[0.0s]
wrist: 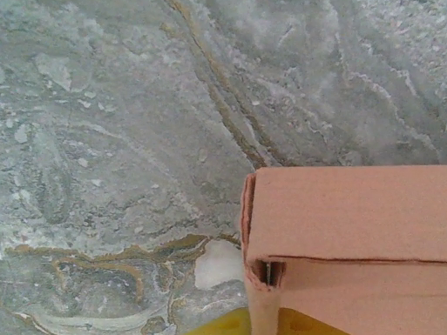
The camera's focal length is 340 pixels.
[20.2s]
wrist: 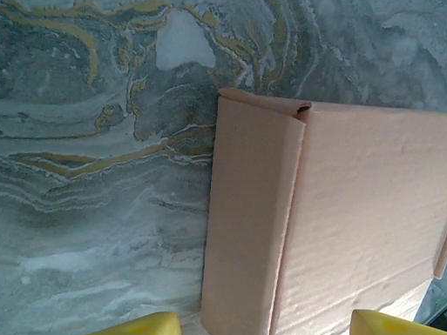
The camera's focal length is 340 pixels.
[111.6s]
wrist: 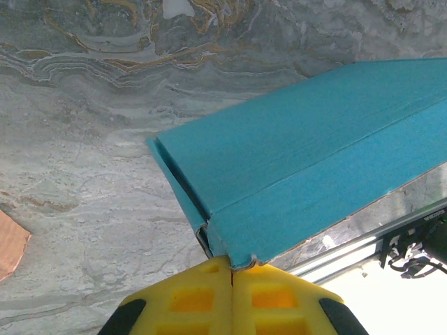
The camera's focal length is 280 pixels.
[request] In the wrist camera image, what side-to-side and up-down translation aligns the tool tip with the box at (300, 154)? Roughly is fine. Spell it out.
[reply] Right: three centimetres and up: three centimetres
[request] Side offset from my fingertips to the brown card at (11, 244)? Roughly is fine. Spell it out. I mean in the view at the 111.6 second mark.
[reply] Left: fourteen centimetres
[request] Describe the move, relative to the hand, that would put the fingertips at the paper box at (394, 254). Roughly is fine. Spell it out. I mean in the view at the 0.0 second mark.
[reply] Right: two centimetres, up: four centimetres and back: two centimetres
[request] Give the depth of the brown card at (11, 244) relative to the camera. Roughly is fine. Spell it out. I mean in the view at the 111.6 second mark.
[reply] Seventeen centimetres
